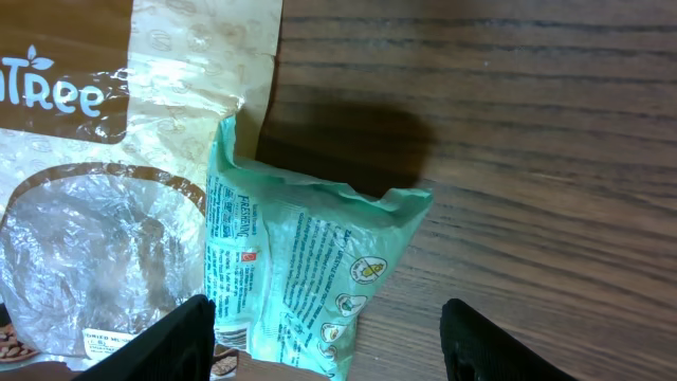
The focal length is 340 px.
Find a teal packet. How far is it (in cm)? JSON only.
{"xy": [309, 241], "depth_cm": 10.3}
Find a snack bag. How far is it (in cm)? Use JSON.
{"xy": [128, 72], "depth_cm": 11.0}
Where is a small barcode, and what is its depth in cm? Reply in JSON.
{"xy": [231, 339], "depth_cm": 13.5}
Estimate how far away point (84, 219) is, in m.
0.14
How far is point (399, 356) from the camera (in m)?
0.17
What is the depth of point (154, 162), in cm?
12.3
